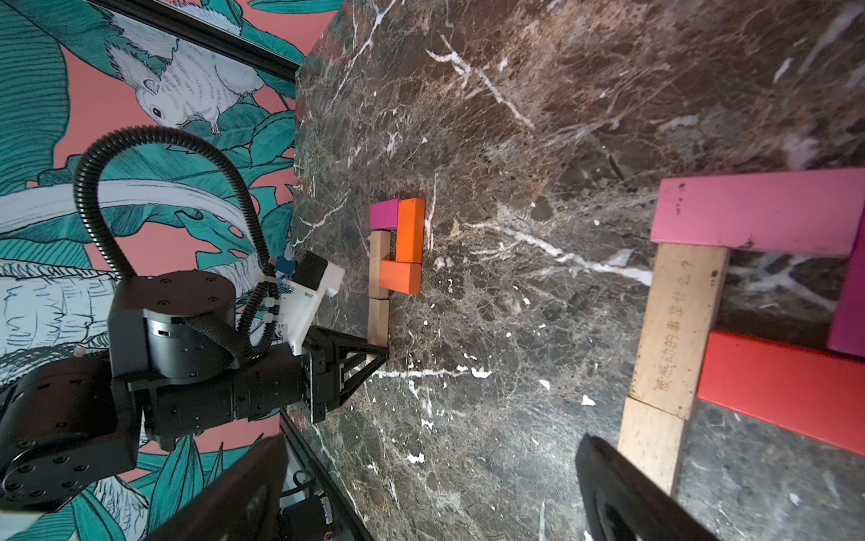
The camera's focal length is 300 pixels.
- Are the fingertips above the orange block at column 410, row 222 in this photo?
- no
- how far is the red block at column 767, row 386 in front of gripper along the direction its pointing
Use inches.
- 1.1 in
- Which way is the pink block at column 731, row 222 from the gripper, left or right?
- right
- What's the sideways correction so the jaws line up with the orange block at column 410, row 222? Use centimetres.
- 2.1 cm left
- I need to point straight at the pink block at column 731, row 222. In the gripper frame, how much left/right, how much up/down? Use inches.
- 5.1 in right and 2.0 in up
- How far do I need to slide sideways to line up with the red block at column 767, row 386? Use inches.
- 5.3 in right
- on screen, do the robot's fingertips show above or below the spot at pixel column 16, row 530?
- above
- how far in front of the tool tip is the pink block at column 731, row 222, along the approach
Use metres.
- 0.064 m
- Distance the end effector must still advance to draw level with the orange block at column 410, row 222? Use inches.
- 9.3 in
